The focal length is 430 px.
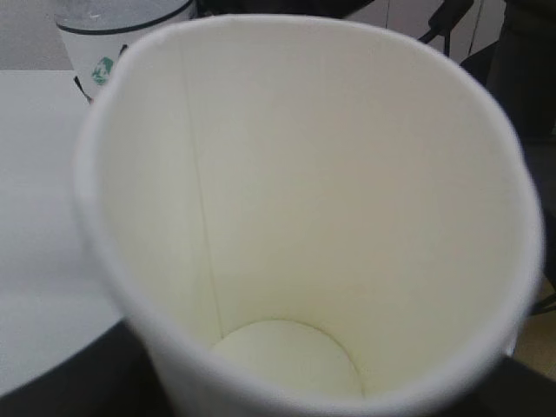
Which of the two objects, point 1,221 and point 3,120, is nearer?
point 1,221

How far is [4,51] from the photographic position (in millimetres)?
618

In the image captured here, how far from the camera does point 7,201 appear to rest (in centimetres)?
38.6

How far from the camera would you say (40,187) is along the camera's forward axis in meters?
0.40

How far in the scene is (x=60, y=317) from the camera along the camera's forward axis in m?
0.29

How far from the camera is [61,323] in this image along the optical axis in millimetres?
284

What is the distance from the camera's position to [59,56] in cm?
62.7

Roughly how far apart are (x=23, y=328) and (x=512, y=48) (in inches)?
16.96

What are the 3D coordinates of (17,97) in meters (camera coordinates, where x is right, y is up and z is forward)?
(-0.334, 0.124, 0.553)

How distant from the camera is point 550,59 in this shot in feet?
1.15

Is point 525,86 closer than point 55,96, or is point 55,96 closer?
point 525,86

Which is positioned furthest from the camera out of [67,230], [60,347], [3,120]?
[3,120]

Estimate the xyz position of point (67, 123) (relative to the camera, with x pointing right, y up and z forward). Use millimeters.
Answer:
(-244, 82, 499)

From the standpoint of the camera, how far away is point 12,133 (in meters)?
0.48

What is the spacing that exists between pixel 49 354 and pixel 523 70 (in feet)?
1.37

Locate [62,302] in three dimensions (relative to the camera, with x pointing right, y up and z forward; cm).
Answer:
(-14.8, -7.5, 29.7)

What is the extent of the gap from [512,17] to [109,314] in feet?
1.27

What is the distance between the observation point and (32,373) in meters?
0.26

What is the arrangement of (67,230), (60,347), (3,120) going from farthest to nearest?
(3,120) → (67,230) → (60,347)

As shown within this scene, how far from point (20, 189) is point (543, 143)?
480 mm

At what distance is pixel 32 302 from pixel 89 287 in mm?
37

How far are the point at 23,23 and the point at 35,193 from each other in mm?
338
